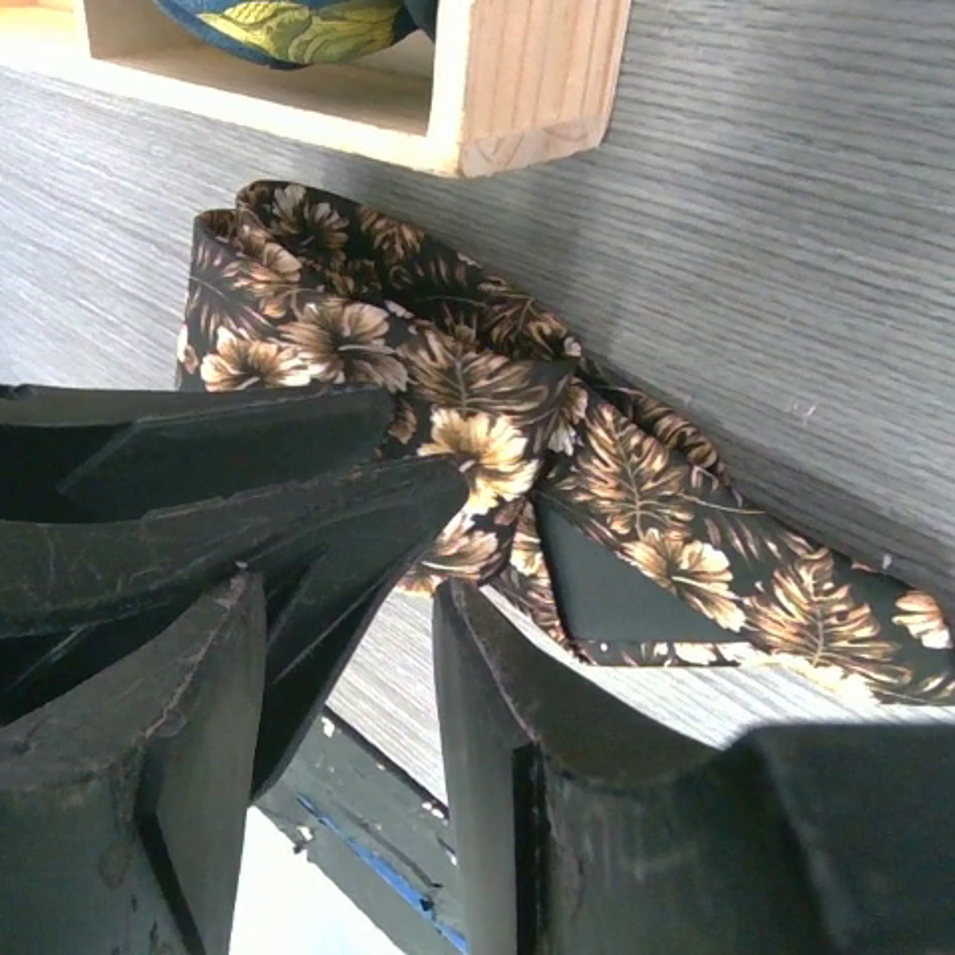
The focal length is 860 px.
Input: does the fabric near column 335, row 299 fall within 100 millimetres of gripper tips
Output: yes
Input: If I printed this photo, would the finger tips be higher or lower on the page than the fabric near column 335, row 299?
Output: lower
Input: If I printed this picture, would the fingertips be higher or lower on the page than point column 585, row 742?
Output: higher
